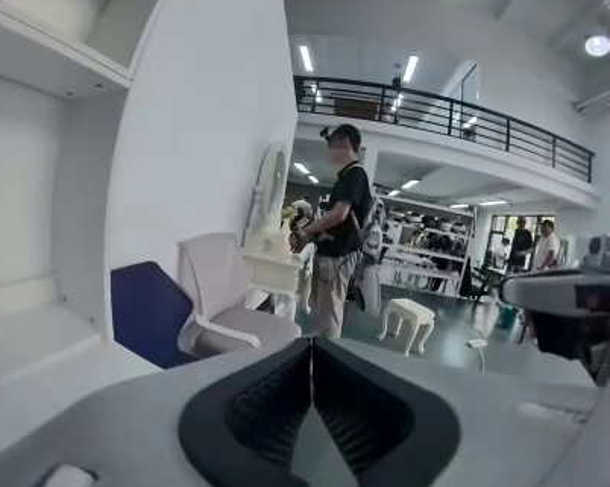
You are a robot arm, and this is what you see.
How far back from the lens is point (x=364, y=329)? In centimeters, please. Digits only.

224.1

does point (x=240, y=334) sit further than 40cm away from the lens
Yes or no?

yes

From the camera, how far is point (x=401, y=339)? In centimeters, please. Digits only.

205.8

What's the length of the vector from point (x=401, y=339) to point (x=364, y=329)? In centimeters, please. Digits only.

37.3

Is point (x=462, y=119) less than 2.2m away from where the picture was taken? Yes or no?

no

